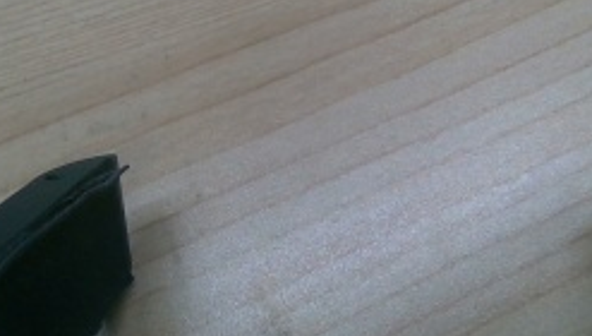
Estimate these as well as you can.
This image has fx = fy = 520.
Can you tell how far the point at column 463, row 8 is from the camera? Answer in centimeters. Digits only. 12.1
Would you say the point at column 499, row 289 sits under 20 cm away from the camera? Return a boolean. True
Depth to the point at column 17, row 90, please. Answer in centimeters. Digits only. 11.8
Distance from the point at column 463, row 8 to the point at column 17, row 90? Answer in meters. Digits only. 0.104
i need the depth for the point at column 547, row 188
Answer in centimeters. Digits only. 10.2
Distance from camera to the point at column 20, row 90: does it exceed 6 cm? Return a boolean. True
